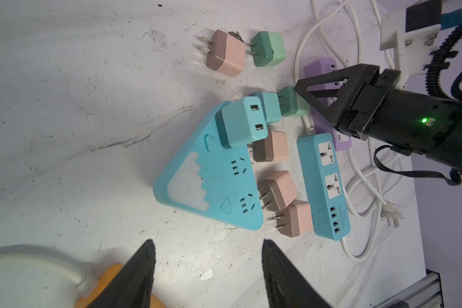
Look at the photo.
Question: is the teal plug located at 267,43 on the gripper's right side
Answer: yes

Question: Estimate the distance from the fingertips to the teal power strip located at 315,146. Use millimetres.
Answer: 249 mm

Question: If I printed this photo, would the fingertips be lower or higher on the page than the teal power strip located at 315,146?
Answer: lower

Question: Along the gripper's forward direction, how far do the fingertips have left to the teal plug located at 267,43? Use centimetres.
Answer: 23.5 cm

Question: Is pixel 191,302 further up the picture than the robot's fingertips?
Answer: no

